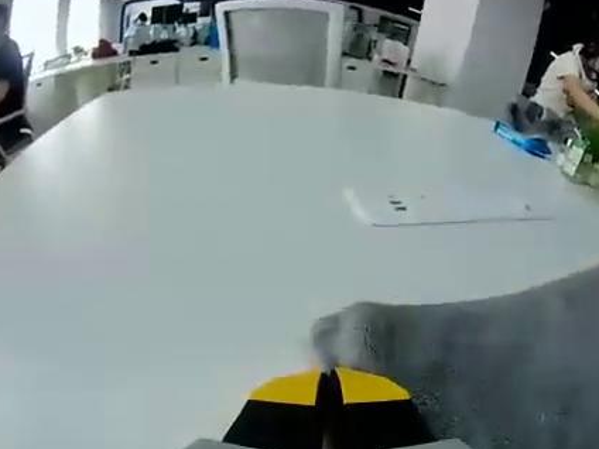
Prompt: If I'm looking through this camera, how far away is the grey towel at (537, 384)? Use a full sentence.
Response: From the lens, the grey towel at (537, 384) is about 10.1 centimetres away.

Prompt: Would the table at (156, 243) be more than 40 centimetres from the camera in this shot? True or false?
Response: false

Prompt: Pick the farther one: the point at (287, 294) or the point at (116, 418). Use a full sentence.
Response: Of the two, the point at (287, 294) and the point at (116, 418), the farther is the point at (287, 294).

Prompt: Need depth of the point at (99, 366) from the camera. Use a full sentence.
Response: Seen from the camera, the point at (99, 366) lies at a depth of 10.9 centimetres.

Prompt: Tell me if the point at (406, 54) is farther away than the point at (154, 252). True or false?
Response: true

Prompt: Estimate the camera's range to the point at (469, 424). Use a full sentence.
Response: The camera sees the point at (469, 424) at a depth of 9.0 centimetres.

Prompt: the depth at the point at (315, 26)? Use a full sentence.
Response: Along the camera's viewing axis, the point at (315, 26) is 73.8 centimetres out.

